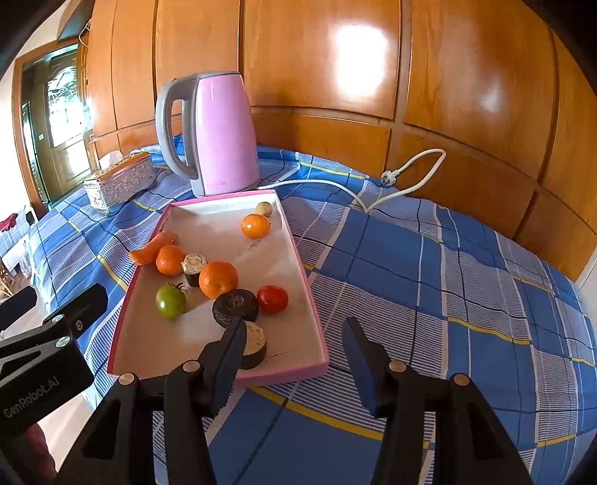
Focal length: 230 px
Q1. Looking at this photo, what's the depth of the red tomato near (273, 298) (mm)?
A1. Roughly 208mm

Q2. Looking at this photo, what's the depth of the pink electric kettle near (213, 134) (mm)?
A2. Roughly 320mm

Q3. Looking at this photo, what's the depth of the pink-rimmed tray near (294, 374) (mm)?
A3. Roughly 152mm

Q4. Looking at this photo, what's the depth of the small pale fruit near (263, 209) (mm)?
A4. Roughly 336mm

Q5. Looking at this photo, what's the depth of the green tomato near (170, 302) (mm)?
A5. Roughly 193mm

